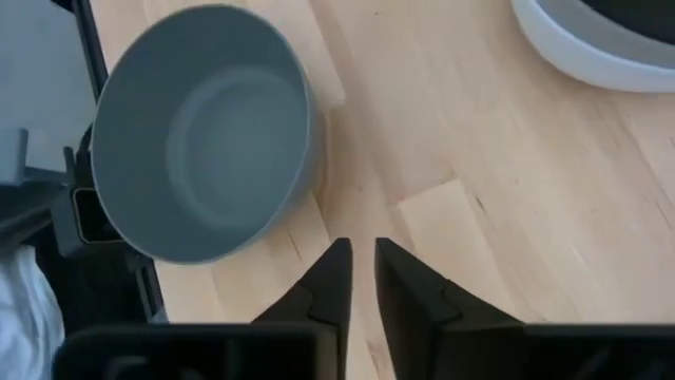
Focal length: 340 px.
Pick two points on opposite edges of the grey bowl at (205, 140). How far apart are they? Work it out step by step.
Real span ≈ 15.8 cm
Opposite edges: (158, 23), (244, 245)
Span in pixels = √((244 - 158)² + (245 - 23)²) = 238 px
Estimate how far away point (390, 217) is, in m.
0.219
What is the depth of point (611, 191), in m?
0.185
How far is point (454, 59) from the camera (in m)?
0.216
